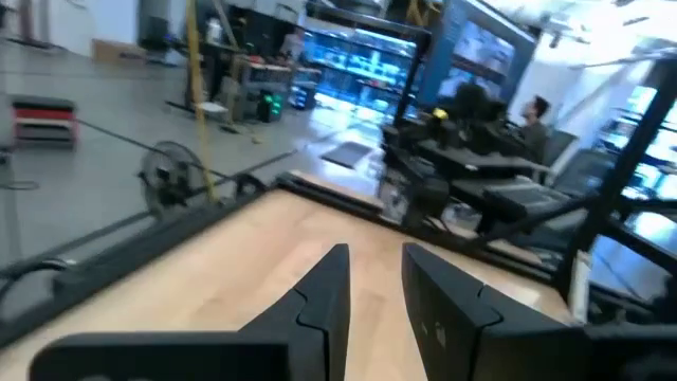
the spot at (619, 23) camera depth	4.39 metres
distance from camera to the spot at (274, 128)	5.12 metres
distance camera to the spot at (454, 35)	1.25 metres
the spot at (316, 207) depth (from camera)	0.86 metres
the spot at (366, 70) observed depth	5.48 metres
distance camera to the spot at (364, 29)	5.40 metres
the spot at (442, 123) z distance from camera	0.74 metres
